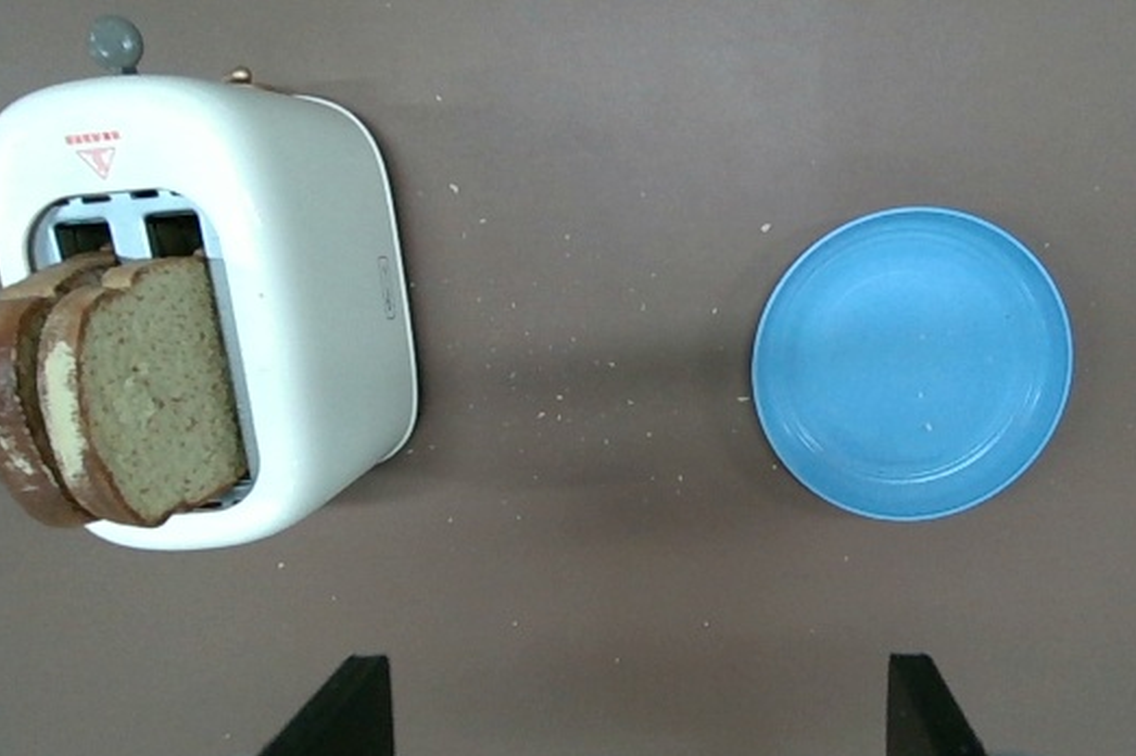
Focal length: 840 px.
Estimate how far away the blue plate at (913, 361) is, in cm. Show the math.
Real size ~ 19.8 cm
Edges: (754, 364), (1071, 364)
Size in the image = 1071 - 754 = 317 px
Distance = focal length * real size / size in the image = 840 * 19.8 / 317 = 52.5 cm
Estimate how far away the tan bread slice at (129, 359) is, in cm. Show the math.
Real size ~ 10.7 cm
Edges: (112, 271), (162, 522)
Size in the image = sqrt((162 - 112)**2 + (522 - 271)**2) = 256 px
Distance = focal length * real size / size in the image = 840 * 10.7 / 256 = 35.1 cm
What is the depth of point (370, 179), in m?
0.490
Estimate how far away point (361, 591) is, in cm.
58.2
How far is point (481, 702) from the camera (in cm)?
59.8
